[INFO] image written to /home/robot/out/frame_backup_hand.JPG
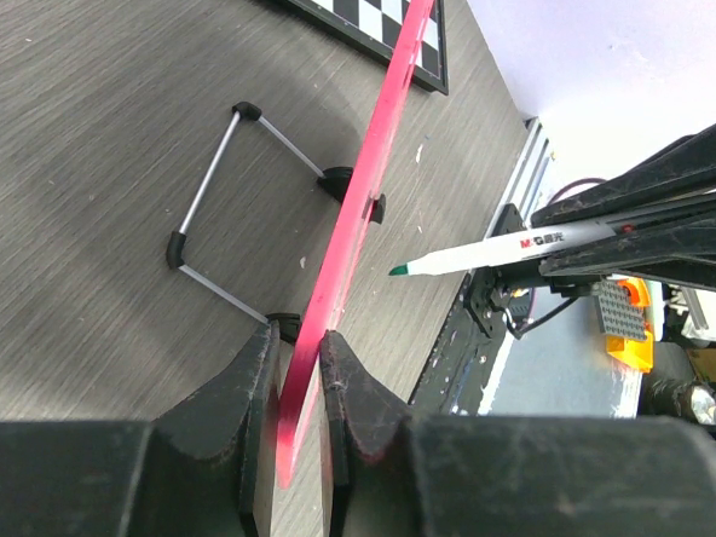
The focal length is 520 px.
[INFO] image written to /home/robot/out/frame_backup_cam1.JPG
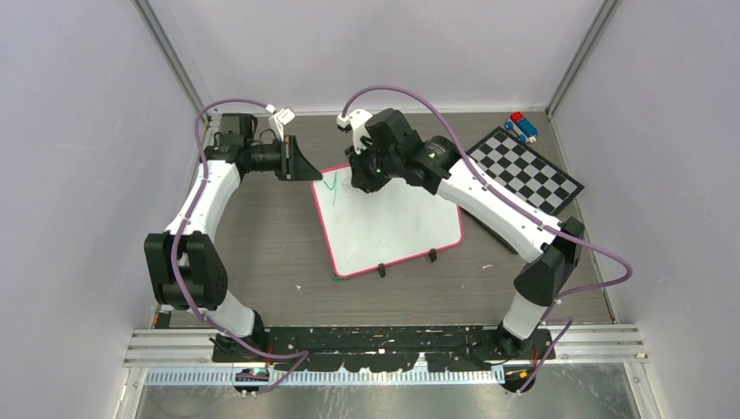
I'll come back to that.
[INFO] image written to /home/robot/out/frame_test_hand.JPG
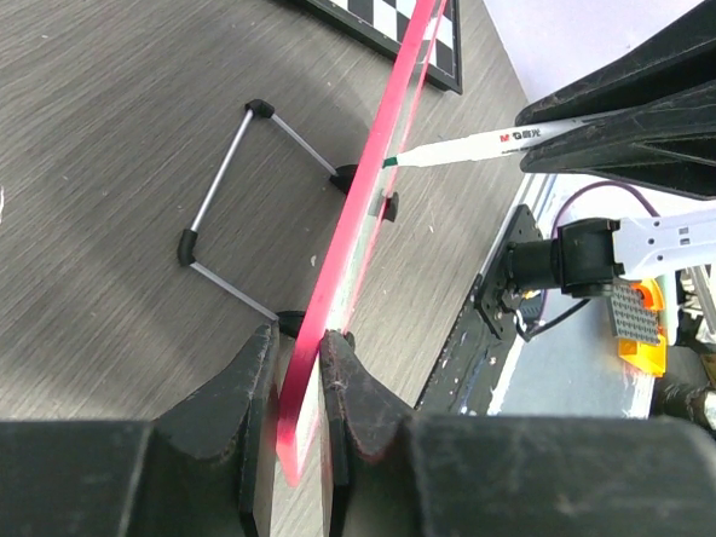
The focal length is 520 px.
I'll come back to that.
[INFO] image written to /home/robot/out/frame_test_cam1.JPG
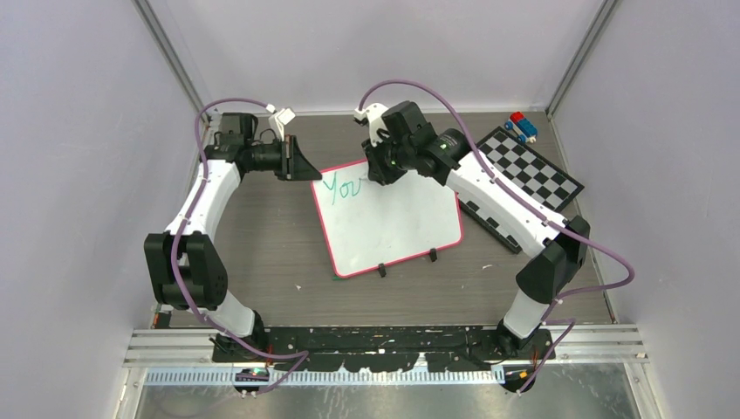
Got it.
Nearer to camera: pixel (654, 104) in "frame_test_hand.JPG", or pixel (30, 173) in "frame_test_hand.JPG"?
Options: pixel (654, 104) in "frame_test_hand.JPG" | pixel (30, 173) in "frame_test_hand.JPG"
pixel (654, 104) in "frame_test_hand.JPG"
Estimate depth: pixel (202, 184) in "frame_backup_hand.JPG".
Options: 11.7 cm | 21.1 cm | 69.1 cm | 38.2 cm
38.2 cm
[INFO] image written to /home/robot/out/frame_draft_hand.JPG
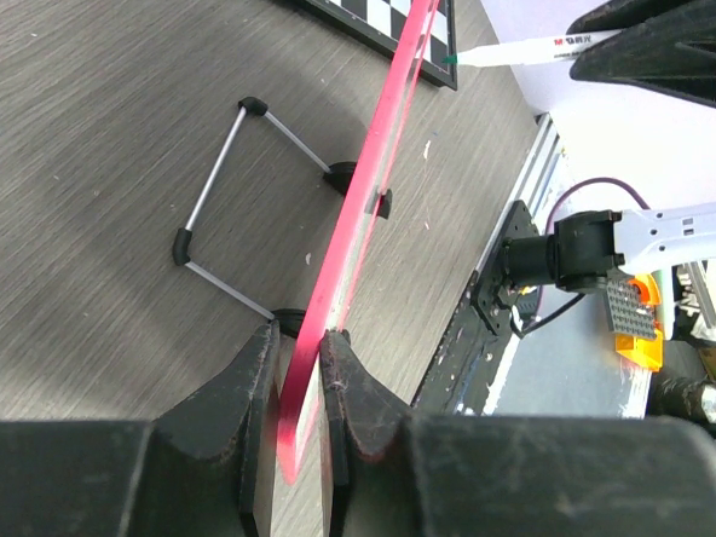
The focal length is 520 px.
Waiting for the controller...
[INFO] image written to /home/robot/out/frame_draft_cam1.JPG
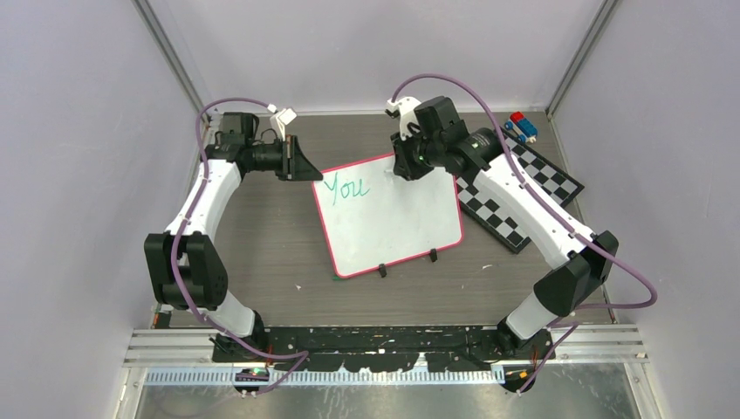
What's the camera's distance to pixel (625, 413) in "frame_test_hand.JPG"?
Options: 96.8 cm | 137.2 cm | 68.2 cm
96.8 cm
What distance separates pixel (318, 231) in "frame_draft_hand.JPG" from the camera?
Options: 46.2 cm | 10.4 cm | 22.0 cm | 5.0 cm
46.2 cm
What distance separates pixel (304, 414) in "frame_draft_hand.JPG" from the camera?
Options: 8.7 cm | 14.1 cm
14.1 cm
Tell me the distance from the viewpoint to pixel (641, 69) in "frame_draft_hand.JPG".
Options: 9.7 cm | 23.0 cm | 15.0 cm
23.0 cm
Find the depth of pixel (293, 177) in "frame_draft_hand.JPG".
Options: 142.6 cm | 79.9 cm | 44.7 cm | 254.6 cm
44.7 cm
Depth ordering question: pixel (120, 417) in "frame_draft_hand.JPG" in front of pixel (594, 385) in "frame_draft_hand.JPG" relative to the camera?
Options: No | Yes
Yes
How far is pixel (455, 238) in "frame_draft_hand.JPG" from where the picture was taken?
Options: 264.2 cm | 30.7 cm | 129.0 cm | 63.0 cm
63.0 cm
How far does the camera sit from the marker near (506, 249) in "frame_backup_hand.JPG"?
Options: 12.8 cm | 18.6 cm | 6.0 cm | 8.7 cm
18.6 cm
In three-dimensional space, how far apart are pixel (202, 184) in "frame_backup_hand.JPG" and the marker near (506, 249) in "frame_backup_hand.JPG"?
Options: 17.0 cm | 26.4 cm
26.4 cm
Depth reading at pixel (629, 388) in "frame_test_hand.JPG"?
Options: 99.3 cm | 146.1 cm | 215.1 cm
99.3 cm
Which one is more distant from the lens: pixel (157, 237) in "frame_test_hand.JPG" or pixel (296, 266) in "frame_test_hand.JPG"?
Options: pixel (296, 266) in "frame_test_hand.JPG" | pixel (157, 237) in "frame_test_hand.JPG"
pixel (296, 266) in "frame_test_hand.JPG"
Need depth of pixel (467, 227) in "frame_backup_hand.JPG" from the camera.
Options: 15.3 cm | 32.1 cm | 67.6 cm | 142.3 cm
67.6 cm
